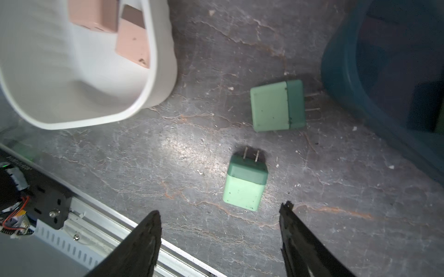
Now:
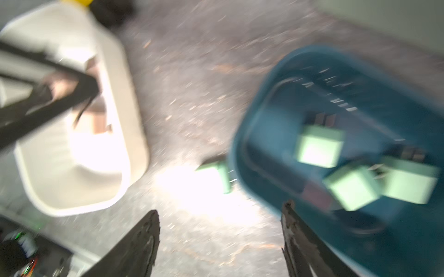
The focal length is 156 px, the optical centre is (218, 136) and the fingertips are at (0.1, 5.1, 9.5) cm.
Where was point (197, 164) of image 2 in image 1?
[248, 88]
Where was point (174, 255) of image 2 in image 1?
[201, 208]
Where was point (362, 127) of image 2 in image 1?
out of view
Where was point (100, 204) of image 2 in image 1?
[107, 117]
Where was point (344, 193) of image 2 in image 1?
out of view
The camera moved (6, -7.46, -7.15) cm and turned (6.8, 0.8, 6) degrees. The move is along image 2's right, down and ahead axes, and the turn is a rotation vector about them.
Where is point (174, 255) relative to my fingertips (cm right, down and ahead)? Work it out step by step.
Match in image 1: (201, 208)
Lens distortion: small
With the camera's turn undone = (201, 208) rotated by (-6.8, -0.8, -6) degrees = (207, 234)
Disparity in x = 207 - 174 = 33 px
Pixels from centre = 207 - 218 = -11 px
Depth = (focal length * move right - pixels from centre * move ahead) / disparity = (156 * 6 - (-11) * (-7.15)) / 33 = (936 - 78.65) / 33 = 857.35 / 33 = 26.0 cm
Right of the camera ~ -7.4 cm
Down from the camera ~ 18.7 cm
Offset = (right, down, depth) - fingertips = (-7.4, 18.7, 26.0) - (0.1, 5.1, 9.5) = (-7.5, 13.6, 16.5) cm
Between the fingers? no
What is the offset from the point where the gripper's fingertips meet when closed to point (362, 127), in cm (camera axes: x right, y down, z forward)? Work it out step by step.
Match in image 1: out of view, so can't triangulate
Depth ~ 21.0 cm
Right of the camera ~ 19.5 cm
Down from the camera ~ -1.1 cm
Offset = (right, down, depth) - fingertips = (19.5, -1.1, 21.0) - (0.1, 5.1, 9.5) = (19.4, -6.2, 11.5) cm
Between the fingers? no
